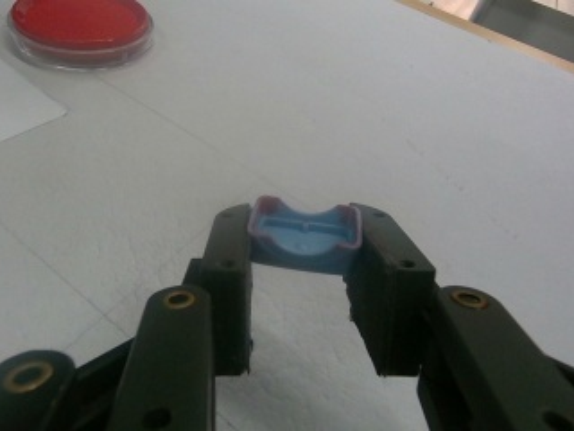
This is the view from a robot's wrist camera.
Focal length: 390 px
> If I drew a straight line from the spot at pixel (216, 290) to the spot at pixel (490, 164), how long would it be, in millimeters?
217mm
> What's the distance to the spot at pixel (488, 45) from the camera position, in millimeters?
349mm
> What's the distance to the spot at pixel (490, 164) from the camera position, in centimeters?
23.2cm
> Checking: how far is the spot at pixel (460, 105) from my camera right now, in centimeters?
27.0cm
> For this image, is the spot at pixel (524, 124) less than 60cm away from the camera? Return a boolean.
True
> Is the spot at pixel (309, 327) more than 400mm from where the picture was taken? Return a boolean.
False
